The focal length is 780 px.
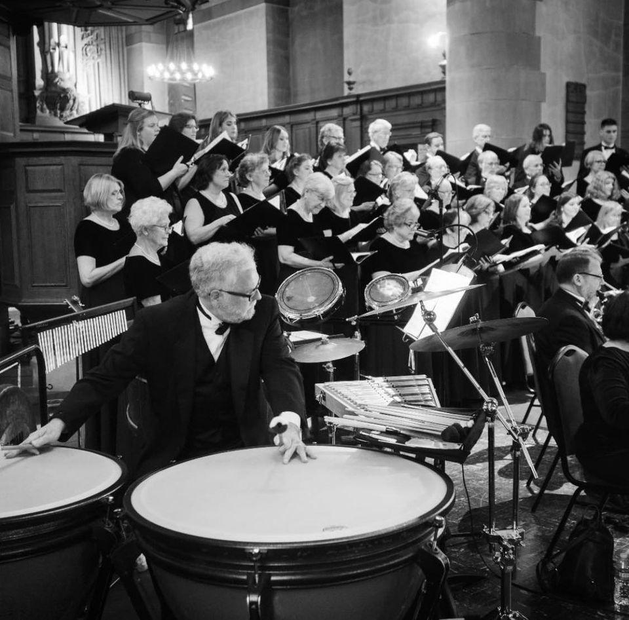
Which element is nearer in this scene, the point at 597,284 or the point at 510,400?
the point at 597,284

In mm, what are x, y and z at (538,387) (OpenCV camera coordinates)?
(1062, 364, 3705)

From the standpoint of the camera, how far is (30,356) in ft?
9.78

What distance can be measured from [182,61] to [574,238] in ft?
43.9

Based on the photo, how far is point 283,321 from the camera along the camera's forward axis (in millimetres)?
4469

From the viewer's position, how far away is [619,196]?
8078mm

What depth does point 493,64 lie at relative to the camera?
33.9 ft

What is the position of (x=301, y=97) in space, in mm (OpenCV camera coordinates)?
(-273, -4521, 16703)

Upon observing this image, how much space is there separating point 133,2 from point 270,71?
8.60 m

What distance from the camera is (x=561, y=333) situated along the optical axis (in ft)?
13.3

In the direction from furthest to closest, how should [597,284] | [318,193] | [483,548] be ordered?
[318,193] > [597,284] > [483,548]

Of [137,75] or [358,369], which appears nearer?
[358,369]

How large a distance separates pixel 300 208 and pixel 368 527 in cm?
362

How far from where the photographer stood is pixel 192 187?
213 inches

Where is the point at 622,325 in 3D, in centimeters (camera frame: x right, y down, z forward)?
(118, 6, 300)

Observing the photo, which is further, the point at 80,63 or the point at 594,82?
the point at 80,63

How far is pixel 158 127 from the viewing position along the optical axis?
5.20m

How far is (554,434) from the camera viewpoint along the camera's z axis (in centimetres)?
320

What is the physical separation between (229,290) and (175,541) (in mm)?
1132

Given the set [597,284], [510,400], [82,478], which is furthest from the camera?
[510,400]

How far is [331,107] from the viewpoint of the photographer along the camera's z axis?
13398mm

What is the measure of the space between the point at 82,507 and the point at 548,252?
5328 mm

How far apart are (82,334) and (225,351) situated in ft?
2.70
